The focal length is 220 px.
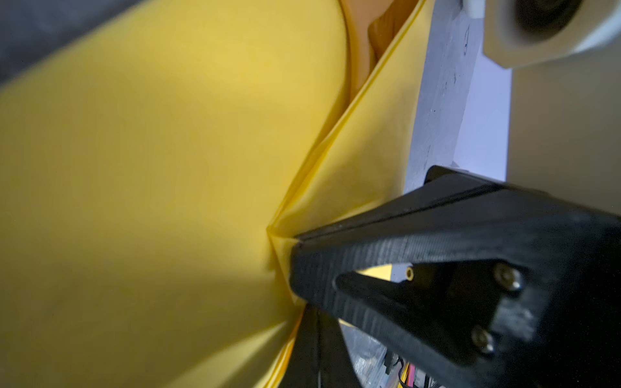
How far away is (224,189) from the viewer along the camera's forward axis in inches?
2.19

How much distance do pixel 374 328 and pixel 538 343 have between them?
46 mm

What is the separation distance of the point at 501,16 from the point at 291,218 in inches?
3.82

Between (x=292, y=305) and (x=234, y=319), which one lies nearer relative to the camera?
(x=234, y=319)

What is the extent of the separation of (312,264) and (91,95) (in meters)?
0.061

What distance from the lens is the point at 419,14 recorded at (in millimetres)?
87

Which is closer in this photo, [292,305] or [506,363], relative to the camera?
[506,363]

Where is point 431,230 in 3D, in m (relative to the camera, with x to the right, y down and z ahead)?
(0.034, 0.011, 0.063)

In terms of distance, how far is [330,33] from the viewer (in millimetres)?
69

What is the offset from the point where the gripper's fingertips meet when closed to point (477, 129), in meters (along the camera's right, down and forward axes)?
(0.412, -0.198, 0.459)

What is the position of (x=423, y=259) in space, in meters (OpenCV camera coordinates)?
(0.032, 0.019, 0.065)

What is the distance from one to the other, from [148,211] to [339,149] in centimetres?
5.8

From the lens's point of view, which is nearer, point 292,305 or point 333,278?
point 333,278

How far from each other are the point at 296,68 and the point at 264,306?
7.4 cm

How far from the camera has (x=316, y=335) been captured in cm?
7.4

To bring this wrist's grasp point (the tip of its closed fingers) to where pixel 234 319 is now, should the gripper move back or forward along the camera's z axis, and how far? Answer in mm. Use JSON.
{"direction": "back", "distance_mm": 25}

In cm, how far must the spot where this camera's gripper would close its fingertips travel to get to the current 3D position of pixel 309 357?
2.8

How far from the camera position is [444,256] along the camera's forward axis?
63 millimetres

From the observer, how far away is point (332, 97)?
3.02 inches

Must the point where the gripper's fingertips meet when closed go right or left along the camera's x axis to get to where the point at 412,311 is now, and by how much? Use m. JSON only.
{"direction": "right", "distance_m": 0.039}

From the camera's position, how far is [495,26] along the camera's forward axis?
0.077 m

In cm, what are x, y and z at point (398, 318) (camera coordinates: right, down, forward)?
(2.9, 4.1, 7.5)

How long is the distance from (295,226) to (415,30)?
0.282ft

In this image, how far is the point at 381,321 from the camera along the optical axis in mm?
71

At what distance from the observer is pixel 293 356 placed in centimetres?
6.8
